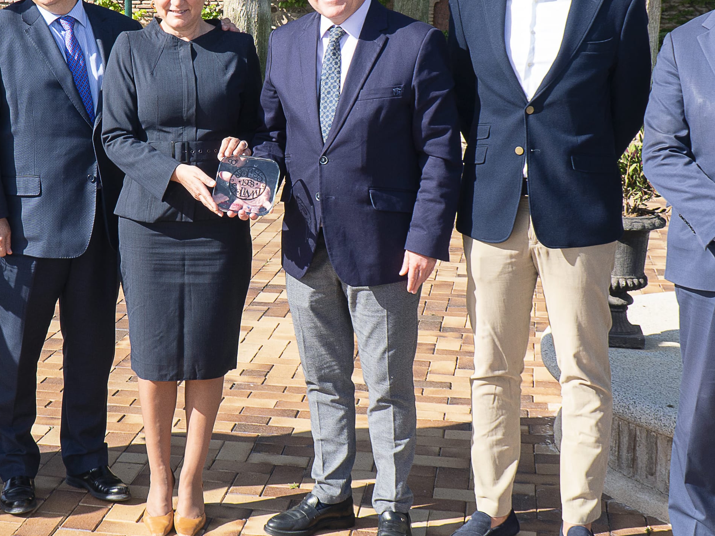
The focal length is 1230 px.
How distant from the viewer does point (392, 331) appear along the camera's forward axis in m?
3.66

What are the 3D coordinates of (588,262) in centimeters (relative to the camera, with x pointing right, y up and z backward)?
(64, 2, -363)

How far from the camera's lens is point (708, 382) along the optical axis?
358 cm

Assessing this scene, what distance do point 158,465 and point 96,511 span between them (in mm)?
294

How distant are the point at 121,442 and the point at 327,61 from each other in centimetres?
180

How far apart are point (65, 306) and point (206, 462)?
0.76 metres

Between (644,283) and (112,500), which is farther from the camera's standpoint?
(644,283)

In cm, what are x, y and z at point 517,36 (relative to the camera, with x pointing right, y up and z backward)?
(46, 67, -363)

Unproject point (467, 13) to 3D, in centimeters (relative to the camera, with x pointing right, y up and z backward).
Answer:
(32, 75, -368)

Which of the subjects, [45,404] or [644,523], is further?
[45,404]

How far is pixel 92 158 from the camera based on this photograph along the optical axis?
3779 mm

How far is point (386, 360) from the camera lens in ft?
12.1

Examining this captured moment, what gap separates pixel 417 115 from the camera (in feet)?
11.8

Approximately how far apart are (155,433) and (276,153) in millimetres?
948

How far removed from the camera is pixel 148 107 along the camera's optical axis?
3.60 metres

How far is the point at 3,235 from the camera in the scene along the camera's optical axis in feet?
12.2

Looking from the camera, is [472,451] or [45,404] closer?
[472,451]

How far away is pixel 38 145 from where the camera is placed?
3723mm

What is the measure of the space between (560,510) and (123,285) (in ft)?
5.16

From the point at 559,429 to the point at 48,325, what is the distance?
183 cm

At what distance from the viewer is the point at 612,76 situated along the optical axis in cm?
364
